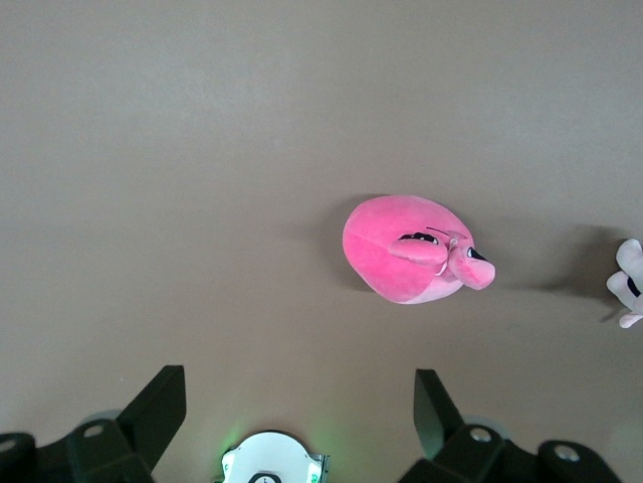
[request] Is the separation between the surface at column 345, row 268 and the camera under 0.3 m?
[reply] no
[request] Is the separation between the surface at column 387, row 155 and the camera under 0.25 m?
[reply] no
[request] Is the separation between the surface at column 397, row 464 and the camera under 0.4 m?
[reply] no
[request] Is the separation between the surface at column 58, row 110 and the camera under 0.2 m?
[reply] no
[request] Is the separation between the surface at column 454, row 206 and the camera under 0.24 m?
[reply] no
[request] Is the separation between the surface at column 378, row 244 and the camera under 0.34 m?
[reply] no
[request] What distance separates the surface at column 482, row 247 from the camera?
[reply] Somewhere near 0.602 m.
